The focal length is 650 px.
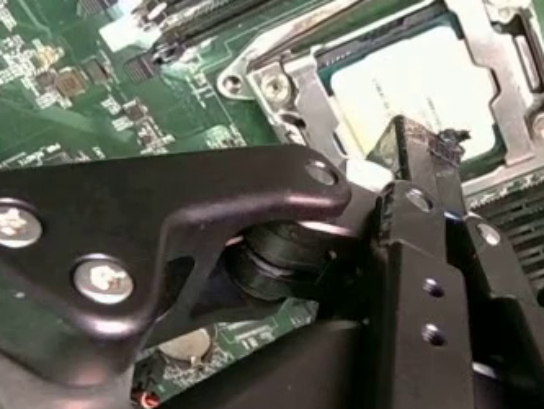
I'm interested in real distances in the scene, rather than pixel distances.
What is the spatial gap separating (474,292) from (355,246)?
2.2 cm

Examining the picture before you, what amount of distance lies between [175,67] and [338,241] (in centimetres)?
10.7

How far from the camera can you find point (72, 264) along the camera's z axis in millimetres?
73

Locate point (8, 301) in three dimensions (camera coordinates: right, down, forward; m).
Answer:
(-0.026, 0.010, 0.068)

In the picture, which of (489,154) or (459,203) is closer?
(459,203)

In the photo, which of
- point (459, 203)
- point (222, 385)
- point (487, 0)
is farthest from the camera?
point (487, 0)

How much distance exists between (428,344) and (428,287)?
0.049 feet

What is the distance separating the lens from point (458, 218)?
5.02 inches

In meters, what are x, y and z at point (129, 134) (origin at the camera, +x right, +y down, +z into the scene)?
(-0.044, -0.022, 0.212)

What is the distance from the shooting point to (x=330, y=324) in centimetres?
8.7

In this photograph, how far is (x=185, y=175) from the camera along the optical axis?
0.313ft

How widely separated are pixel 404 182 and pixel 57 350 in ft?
0.25

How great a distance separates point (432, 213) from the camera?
11.9cm

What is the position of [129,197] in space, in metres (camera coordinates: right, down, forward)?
(-0.018, -0.001, 0.086)

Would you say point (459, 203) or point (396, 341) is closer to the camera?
point (396, 341)

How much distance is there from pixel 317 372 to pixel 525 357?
0.03 metres

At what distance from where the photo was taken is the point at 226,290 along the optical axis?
108mm

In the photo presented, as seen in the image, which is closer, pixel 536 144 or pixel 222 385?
pixel 222 385

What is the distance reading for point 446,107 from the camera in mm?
185

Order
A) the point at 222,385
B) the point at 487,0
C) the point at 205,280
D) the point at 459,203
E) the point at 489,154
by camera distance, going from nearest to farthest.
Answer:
1. the point at 222,385
2. the point at 205,280
3. the point at 459,203
4. the point at 487,0
5. the point at 489,154

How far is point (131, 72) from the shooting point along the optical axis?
7.82 inches

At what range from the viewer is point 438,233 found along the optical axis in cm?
11.3

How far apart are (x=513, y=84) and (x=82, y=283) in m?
0.15
